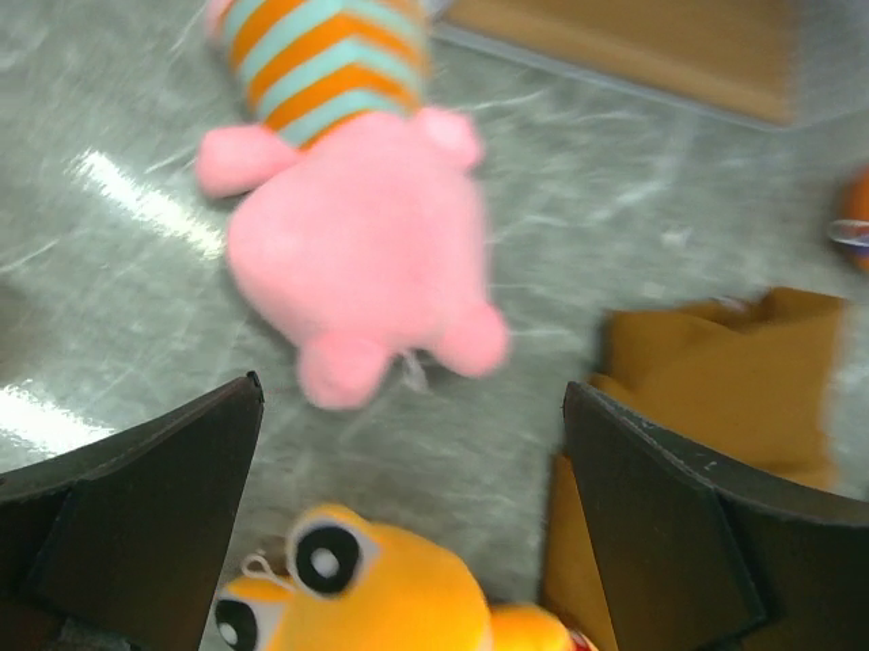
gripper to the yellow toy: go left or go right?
left
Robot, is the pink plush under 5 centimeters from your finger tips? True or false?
false
